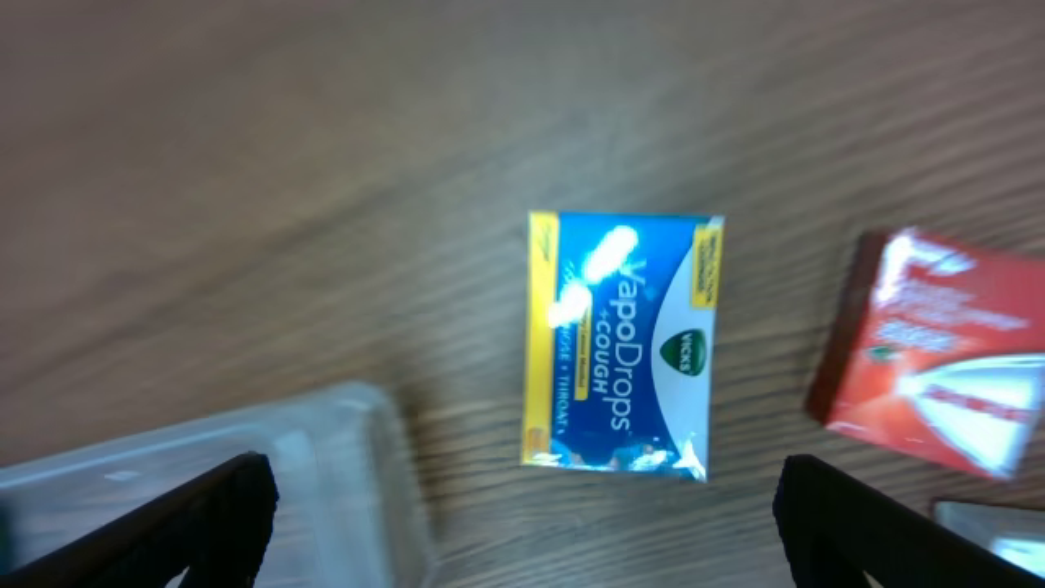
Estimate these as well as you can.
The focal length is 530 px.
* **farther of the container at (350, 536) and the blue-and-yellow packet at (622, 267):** container
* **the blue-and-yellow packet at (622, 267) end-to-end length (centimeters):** 10.9
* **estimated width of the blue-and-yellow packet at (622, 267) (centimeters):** 7.7
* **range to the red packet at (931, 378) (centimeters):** 20.8
